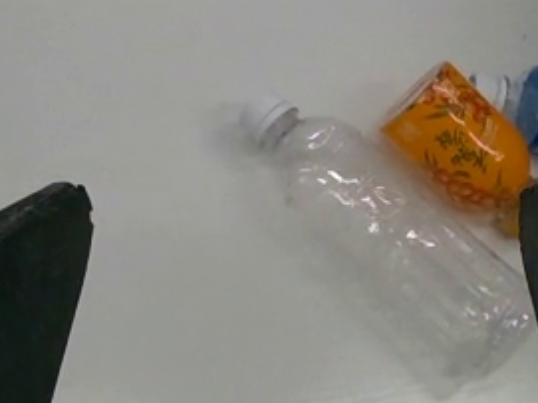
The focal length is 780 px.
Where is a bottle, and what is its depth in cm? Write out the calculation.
Location: (455, 306)
Edge pixels: (266, 98), (501, 362)
Size in the image = √((501 - 266)² + (362 - 98)²) = 353 px
Actual size ≈ 20.5 cm
Depth = focal length · actual size / size in the image = 780 · 20.5 / 353 = 45.3 cm
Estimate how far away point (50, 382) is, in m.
0.131
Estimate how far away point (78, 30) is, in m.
0.525
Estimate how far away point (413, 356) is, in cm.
45.4
